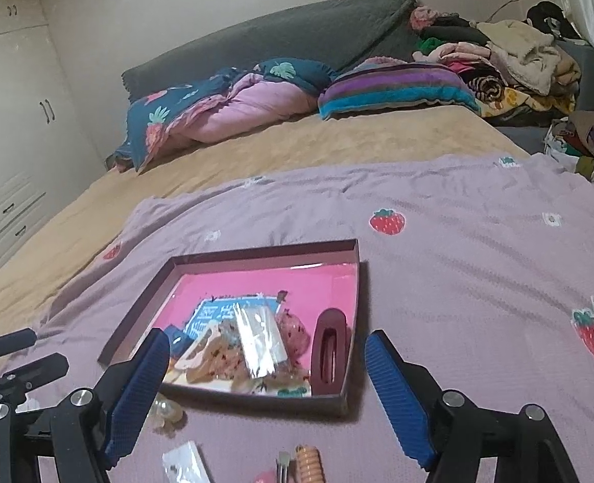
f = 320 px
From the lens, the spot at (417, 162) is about 645 millimetres away.
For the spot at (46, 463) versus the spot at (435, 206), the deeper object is the spot at (435, 206).
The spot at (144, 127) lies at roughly 1254 millimetres from the camera.
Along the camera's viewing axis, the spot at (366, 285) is 378 millimetres out.
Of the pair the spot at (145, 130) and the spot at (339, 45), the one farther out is the spot at (339, 45).
